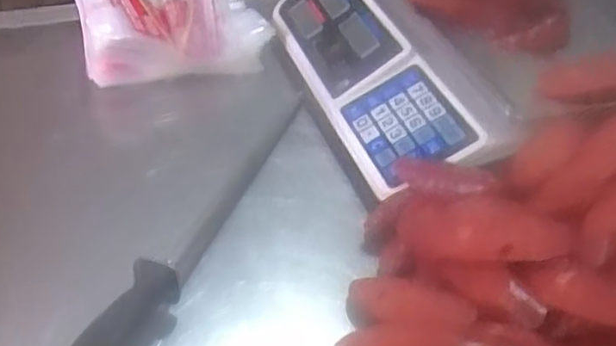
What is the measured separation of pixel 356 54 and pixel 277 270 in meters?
0.266

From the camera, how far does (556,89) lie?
0.603m

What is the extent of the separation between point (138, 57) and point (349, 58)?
0.706 feet

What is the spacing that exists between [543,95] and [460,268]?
191 millimetres

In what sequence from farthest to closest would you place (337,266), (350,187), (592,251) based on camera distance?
(350,187), (337,266), (592,251)

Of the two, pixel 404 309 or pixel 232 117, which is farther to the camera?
pixel 232 117

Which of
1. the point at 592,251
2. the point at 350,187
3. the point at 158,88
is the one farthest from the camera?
the point at 158,88

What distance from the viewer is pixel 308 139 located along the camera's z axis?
2.234 ft

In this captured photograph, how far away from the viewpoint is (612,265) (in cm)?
44.6

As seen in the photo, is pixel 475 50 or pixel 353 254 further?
pixel 475 50

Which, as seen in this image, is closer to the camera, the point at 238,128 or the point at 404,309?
the point at 404,309

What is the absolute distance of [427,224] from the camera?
538mm

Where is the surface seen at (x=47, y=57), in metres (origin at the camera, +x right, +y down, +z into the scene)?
(-0.288, -0.130, 0.726)

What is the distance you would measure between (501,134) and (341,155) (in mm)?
152

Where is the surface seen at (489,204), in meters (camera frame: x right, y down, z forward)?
(0.128, 0.023, 0.521)

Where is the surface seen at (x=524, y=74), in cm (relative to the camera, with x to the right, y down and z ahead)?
(18.1, -8.4, 63.1)

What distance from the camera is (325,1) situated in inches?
30.59

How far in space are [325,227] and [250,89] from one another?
21.0 cm

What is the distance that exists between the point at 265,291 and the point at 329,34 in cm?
32.7

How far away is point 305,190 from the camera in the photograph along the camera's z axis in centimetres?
62.2

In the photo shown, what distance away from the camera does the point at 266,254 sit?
1.803 ft

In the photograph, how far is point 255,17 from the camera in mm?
800

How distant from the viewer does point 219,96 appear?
710mm
